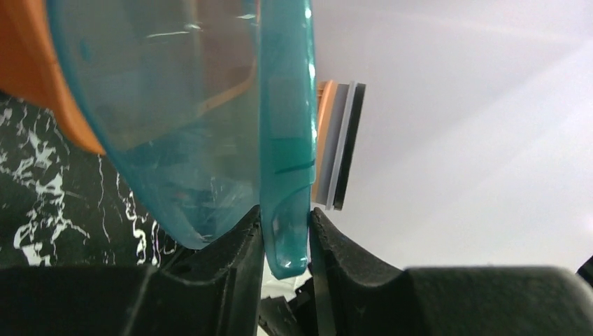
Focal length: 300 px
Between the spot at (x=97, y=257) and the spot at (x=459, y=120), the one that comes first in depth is the spot at (x=97, y=257).
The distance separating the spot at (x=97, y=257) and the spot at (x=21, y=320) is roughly 16.7 in.
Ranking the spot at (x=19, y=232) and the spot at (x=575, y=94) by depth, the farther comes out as the spot at (x=575, y=94).
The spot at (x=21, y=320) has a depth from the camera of 1.2 in.
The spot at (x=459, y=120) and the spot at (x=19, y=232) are 31.3 in apart.
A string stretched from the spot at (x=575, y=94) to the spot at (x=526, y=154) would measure 5.8 in.
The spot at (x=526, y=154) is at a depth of 27.1 in.
